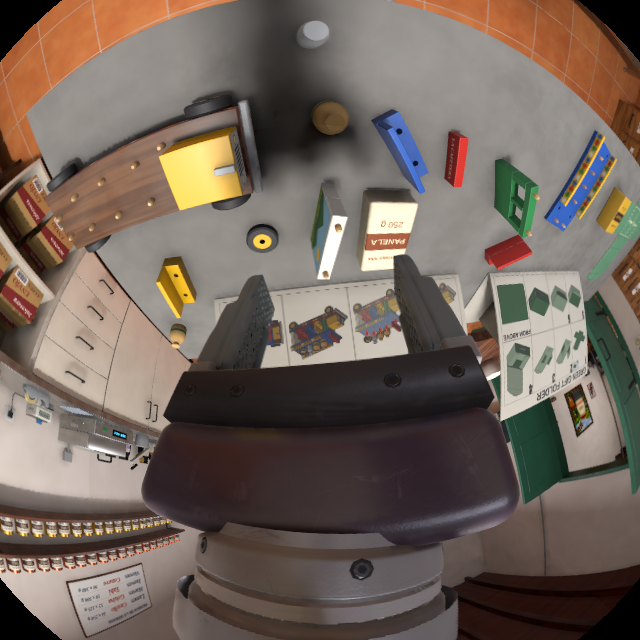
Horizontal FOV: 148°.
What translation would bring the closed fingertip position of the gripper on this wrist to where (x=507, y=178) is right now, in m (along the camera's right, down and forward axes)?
(0.227, -0.153, 0.058)

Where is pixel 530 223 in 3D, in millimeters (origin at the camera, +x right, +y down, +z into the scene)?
(266, -122, 216)

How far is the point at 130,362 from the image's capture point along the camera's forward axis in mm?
1243

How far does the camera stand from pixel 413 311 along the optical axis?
0.317ft

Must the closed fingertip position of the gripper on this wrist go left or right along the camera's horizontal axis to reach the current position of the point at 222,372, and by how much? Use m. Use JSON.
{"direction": "left", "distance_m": 0.037}

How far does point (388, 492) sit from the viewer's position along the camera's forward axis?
1.50 inches

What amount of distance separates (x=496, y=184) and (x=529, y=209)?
68 mm

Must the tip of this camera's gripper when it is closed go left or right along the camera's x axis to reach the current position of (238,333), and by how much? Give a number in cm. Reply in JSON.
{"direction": "left", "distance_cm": 4.3}

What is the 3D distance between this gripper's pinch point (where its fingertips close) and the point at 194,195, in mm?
129

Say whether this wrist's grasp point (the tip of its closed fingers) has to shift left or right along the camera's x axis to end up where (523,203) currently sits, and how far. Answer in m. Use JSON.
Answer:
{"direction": "right", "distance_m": 0.248}

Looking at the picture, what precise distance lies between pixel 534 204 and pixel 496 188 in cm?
7.1

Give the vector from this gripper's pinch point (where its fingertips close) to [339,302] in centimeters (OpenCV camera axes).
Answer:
(2.4, -0.4, 22.6)

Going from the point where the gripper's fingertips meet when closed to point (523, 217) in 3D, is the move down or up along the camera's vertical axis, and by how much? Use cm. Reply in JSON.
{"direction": "up", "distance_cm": 10.5}

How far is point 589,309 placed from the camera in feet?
3.694

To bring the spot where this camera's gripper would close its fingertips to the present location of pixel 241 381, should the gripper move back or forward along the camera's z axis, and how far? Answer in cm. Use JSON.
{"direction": "back", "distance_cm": 8.2}

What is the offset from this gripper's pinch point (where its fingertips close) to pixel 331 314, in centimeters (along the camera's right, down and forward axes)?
(1.1, 1.4, 22.4)

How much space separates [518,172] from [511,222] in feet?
0.253

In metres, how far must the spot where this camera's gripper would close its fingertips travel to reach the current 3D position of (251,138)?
0.145

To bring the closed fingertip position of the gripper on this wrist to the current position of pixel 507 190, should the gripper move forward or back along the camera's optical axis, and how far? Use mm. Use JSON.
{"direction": "forward", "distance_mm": 71}

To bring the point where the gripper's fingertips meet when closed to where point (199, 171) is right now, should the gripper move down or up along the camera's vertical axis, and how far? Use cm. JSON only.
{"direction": "up", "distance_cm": 8.7}
